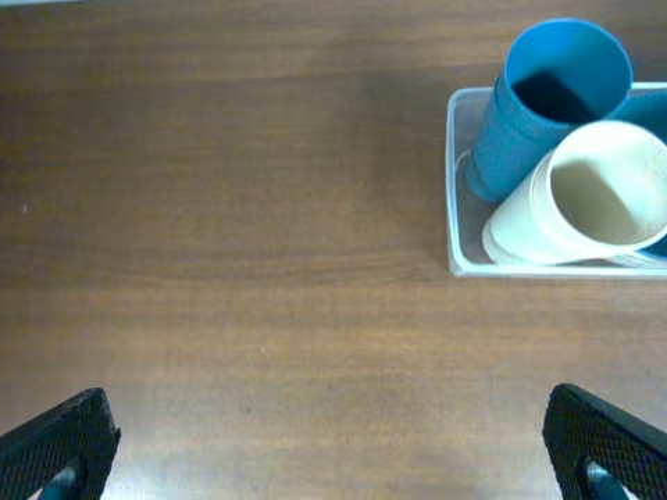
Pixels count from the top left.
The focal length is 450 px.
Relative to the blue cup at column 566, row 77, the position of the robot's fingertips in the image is lower.
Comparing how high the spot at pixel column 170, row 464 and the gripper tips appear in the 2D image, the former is lower.
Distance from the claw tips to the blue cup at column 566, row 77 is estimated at 40.0 centimeters.
